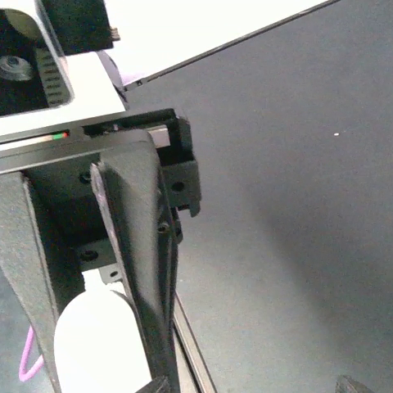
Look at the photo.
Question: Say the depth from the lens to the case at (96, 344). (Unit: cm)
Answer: It's about 11.8cm away.

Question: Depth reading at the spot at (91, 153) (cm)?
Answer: Close to 13.4cm.

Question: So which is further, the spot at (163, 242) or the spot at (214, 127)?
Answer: I think the spot at (214, 127).

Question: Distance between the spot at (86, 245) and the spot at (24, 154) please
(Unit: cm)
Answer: I'd say 4.8cm.

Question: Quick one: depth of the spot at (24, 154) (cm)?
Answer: That's 13.9cm.

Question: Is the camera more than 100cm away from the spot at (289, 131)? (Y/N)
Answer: N

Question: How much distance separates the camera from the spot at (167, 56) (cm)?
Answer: Depth: 68.3cm.

